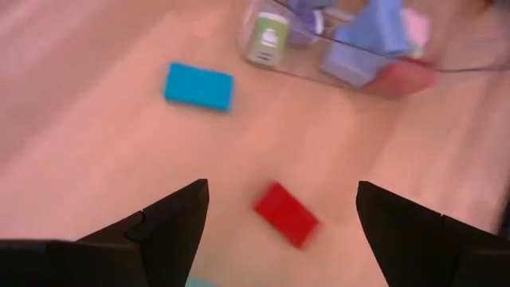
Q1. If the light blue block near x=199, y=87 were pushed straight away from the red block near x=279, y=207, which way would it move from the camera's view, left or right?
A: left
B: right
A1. A

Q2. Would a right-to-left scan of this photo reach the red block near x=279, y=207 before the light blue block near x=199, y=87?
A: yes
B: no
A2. A

